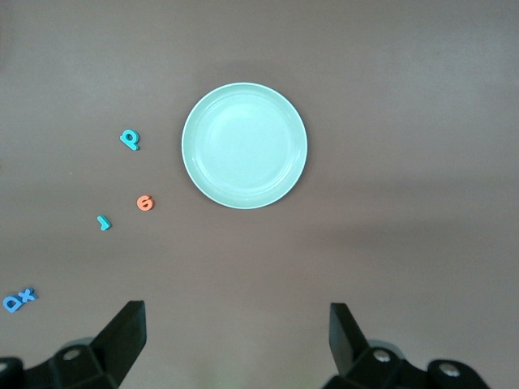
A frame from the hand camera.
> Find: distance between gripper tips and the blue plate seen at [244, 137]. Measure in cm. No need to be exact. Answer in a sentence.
The gap is 38 cm.
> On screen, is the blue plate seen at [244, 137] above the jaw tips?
Yes.
